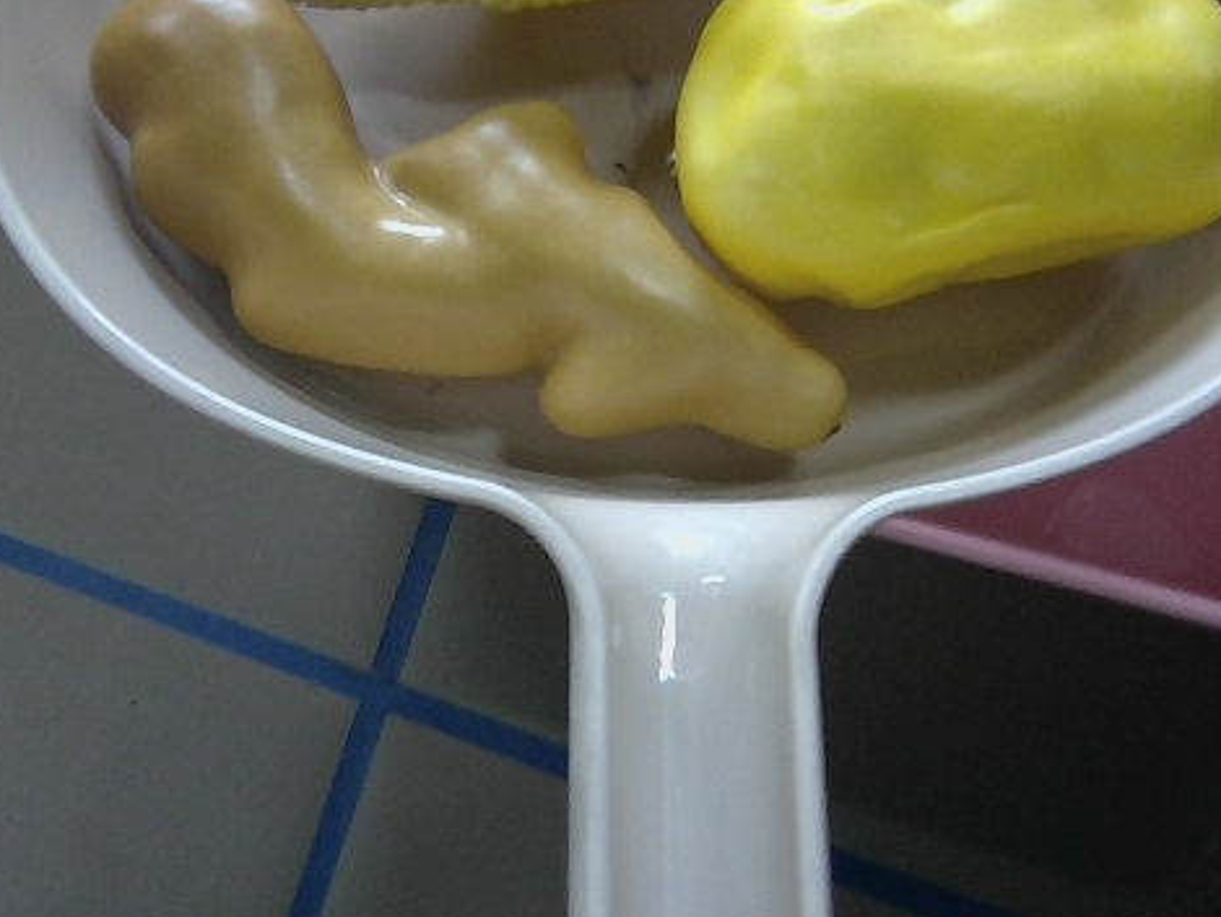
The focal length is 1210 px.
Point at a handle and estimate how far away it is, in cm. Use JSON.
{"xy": [700, 853], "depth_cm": 13.2}
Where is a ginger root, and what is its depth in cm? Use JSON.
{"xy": [476, 255], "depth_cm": 18.2}
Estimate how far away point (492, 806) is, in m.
0.38
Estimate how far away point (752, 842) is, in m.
0.13
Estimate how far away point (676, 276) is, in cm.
18.0
